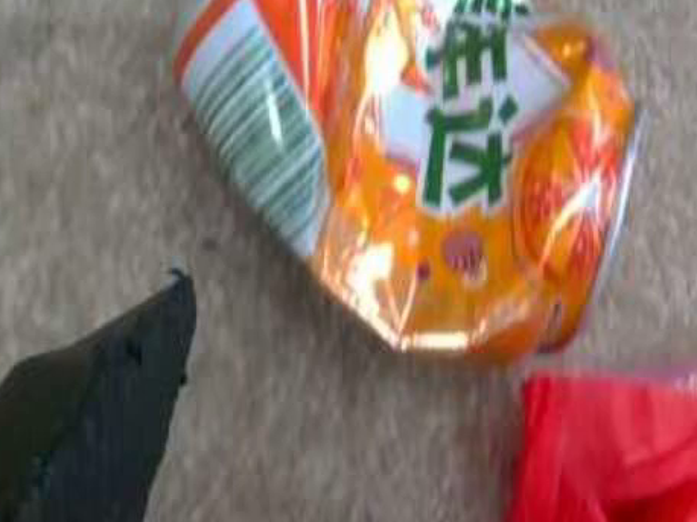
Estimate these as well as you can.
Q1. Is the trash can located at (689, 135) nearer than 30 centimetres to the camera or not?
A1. not in the image

